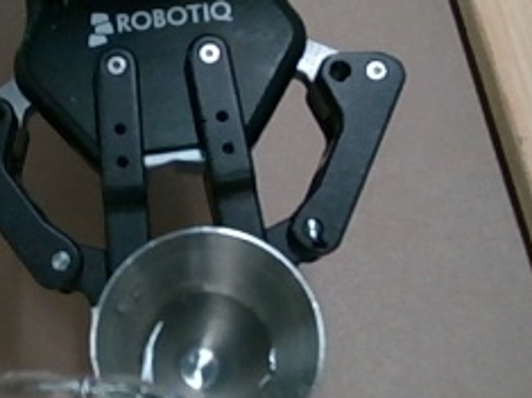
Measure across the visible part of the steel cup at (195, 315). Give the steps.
True size ≈ 4.5 cm
Edges: (114, 276), (318, 375)
Size in pixels = √((318 - 114)² + (375 - 276)²) = 227 px
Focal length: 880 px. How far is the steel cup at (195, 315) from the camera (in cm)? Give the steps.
Depth = focal length × true size / size in pixels = 880 × 4.5 / 227 = 17.4 cm
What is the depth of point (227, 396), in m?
0.177
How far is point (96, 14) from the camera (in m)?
0.208
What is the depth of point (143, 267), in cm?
17.6
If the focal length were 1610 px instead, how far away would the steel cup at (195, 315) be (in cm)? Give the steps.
Depth = focal length × true size / size in pixels = 1610 × 4.5 / 227 = 31.9 cm
